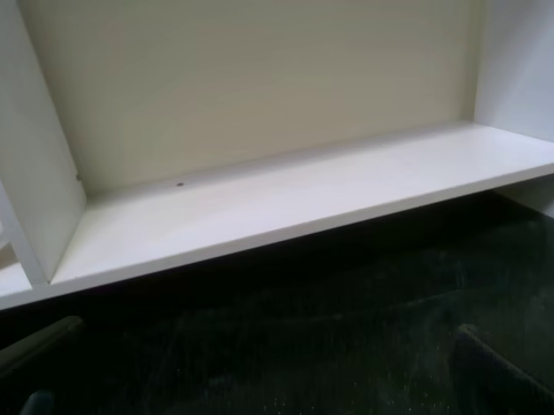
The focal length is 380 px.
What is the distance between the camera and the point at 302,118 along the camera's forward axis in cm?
48.8

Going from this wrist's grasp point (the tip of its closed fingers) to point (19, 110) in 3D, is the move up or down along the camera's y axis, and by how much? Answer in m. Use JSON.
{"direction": "up", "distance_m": 0.114}

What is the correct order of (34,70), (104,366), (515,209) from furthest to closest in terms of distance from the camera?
1. (515,209)
2. (34,70)
3. (104,366)

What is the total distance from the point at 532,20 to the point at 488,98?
0.344 ft

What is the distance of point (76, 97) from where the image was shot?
0.415 meters

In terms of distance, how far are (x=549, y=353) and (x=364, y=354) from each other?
130 millimetres

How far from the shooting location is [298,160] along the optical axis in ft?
1.525

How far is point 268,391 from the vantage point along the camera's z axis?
0.274 meters

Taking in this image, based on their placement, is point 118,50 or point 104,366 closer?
point 104,366

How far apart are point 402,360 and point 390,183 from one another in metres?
0.167

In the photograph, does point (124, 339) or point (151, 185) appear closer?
point (124, 339)

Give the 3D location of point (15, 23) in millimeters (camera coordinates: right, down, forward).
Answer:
(-251, -177, 357)

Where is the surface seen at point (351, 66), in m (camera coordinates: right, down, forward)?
(0.094, -0.178, 0.476)

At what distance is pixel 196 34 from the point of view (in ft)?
1.370

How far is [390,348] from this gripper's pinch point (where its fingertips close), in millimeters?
228

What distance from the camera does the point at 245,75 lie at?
44.8 centimetres

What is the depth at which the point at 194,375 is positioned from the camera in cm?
29.5

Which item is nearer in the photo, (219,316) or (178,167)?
(219,316)

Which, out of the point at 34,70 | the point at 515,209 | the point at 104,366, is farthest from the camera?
the point at 515,209

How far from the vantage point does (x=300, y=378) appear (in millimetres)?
279

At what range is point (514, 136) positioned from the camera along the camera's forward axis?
1.493 ft

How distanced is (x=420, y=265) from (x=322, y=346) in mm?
137

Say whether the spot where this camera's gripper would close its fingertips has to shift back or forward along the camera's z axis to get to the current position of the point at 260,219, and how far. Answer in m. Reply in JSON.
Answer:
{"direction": "forward", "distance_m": 0.243}

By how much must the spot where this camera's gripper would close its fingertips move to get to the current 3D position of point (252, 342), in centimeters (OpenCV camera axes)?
(-2.0, 8.5, 21.9)

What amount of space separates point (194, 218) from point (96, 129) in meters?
0.179

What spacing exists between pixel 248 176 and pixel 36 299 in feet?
0.792

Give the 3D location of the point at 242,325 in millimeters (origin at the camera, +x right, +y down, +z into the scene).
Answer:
(-30, 106, 336)
